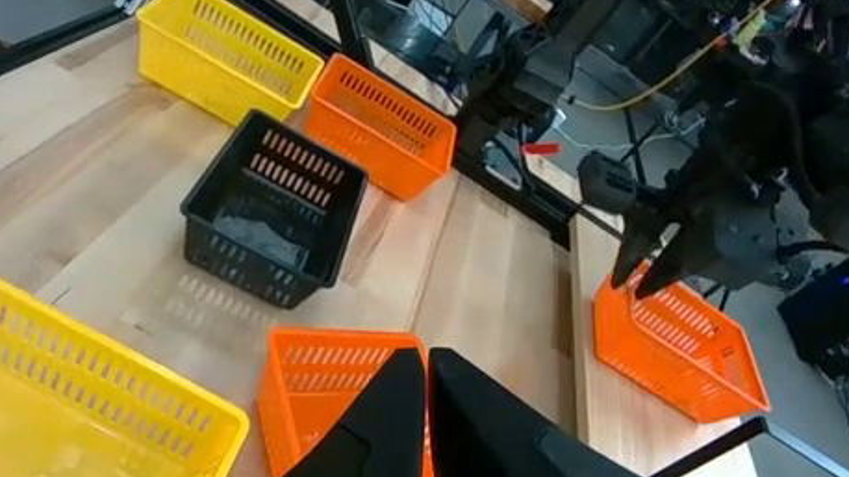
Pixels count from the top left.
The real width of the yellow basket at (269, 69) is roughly 0.158 m.
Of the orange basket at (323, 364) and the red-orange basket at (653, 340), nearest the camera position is the orange basket.
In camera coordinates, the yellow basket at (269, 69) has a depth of 0.605 m.
